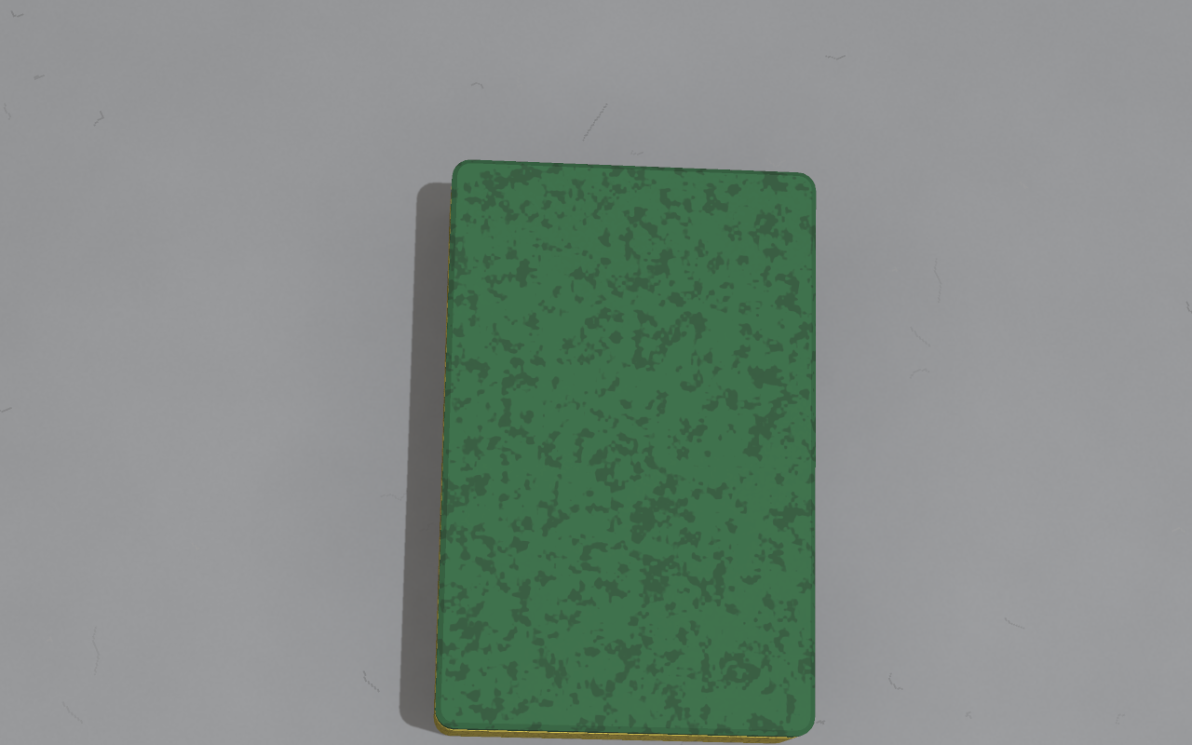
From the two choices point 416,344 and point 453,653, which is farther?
point 416,344

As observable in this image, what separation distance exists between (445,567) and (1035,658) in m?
0.122

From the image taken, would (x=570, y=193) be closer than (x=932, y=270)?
Yes

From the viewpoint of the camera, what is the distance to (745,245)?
0.475 m

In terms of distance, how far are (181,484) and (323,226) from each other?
0.059m

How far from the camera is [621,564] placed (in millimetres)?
461

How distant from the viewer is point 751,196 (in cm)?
47.7

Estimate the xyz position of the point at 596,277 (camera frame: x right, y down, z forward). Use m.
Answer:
(0.000, -0.018, 0.472)

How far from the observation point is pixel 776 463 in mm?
467

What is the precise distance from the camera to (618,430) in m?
0.466

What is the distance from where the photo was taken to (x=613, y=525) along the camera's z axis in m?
0.463

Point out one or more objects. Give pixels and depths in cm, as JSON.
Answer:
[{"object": "sponge", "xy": [628, 454], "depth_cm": 46.5}]

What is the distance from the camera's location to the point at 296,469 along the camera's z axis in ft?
1.611

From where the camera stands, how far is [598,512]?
0.463m

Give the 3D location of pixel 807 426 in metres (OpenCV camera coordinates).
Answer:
(0.040, 0.010, 0.469)

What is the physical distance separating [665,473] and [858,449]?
0.053 m
